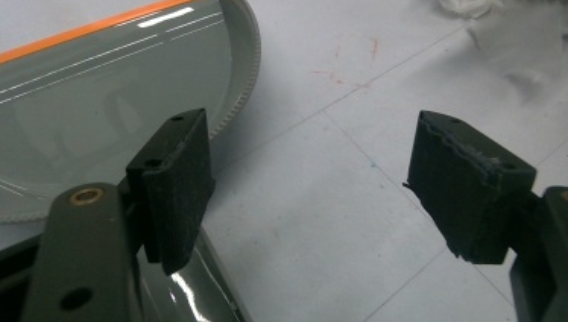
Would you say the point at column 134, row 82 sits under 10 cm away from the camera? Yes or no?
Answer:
No
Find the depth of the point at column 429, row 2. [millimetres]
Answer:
Somewhere near 232 mm.
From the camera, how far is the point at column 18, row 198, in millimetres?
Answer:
It's roughly 156 mm from the lens.
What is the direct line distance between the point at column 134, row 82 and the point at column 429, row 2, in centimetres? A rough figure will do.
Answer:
About 21 cm, straight-line.
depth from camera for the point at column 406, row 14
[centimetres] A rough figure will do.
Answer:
Around 23 cm.
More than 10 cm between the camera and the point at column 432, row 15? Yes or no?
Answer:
Yes
